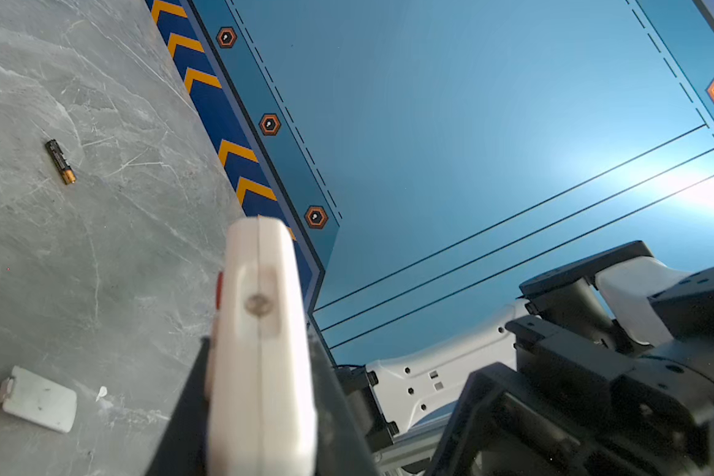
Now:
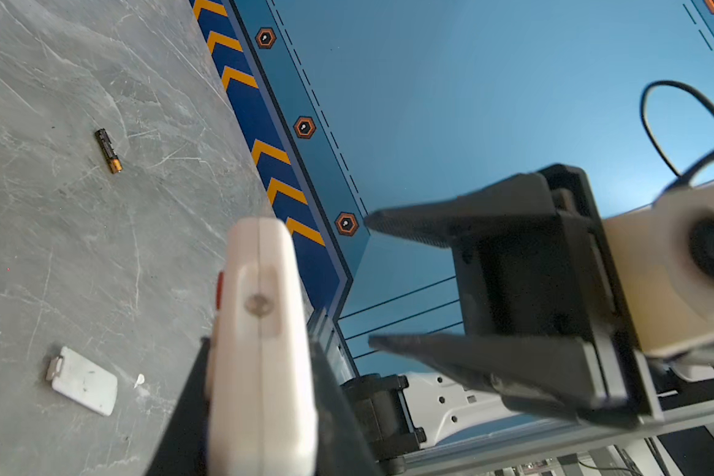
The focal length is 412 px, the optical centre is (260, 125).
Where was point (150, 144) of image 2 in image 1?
[107, 152]
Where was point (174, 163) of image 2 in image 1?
[134, 170]
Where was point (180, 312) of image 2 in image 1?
[145, 319]
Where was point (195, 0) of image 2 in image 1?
[153, 3]
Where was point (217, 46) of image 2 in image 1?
[179, 48]
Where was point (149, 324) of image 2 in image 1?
[110, 335]
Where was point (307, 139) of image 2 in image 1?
[273, 136]
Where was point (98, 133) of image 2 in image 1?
[49, 144]
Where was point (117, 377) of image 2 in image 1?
[77, 392]
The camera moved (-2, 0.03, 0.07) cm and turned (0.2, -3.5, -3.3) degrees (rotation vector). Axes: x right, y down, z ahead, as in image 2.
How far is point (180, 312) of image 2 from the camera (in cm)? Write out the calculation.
Match in image 1: (145, 319)
Lens distortion: small, but non-square pixels can throw off triangulation
Estimated depth ~ 41.7 cm
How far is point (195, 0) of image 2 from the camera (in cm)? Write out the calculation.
Match in image 1: (153, 3)
Lens distortion: small, but non-square pixels can throw off triangulation
Estimated depth ~ 92.9 cm
